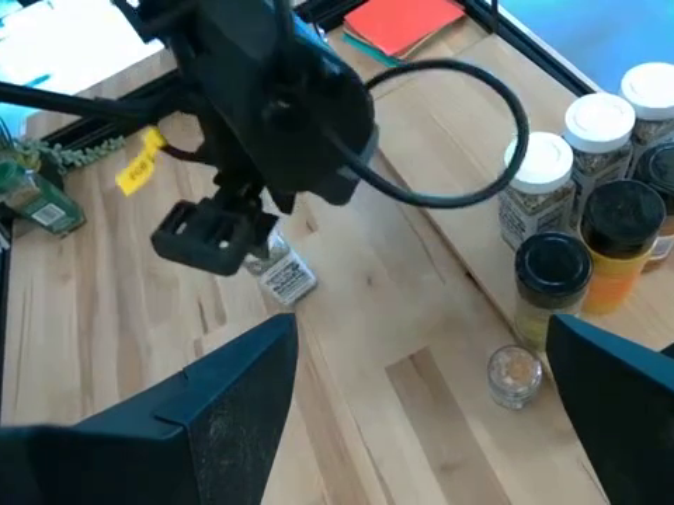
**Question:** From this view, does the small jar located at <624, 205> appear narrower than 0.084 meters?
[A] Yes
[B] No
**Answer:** A

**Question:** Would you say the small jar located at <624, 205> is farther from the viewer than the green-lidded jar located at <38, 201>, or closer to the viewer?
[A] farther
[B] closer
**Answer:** B

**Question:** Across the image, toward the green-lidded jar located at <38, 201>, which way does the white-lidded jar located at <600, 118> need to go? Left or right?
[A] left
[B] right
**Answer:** A

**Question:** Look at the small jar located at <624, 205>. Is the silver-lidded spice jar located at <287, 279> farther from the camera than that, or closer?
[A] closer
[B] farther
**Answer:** B

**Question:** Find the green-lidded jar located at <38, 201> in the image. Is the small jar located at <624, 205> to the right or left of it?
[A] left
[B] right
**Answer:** B

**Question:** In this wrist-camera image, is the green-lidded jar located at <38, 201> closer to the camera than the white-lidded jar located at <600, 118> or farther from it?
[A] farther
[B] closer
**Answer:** A

